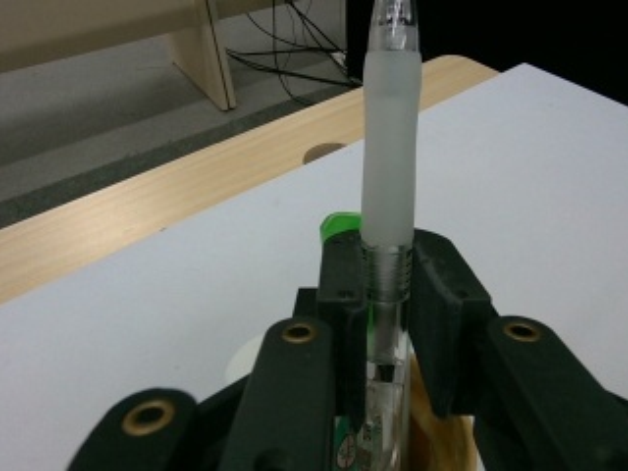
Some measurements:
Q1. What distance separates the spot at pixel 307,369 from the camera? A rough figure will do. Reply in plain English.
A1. The z-distance from the camera to the spot at pixel 307,369 is 63 millimeters.

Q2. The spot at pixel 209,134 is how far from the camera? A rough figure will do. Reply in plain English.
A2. The z-distance from the camera to the spot at pixel 209,134 is 1588 millimeters.

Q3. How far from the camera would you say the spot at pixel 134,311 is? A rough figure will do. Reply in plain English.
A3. The estimated depth of the spot at pixel 134,311 from the camera is 253 millimeters.

